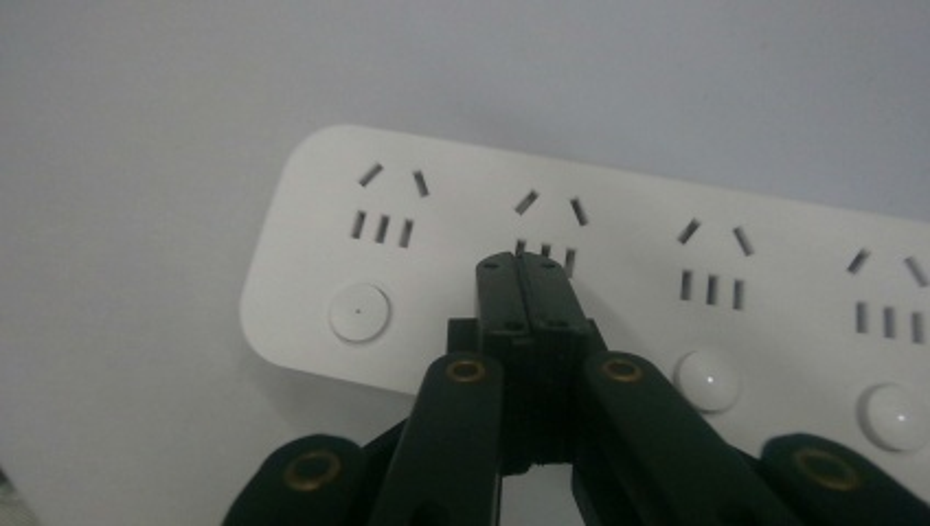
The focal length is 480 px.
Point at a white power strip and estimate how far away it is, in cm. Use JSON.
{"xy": [760, 290], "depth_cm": 11.6}
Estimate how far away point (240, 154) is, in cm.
16.4
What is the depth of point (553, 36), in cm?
17.4
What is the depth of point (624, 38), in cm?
17.3
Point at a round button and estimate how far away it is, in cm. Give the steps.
Location: (360, 307)
Edge pixels: (330, 312), (389, 312)
Size in the image = 389 − 330 = 59 px
True size ≈ 1.4 cm
Distance = focal length × true size ÷ size in the image = 480 × 1.4 ÷ 59 = 11.4 cm
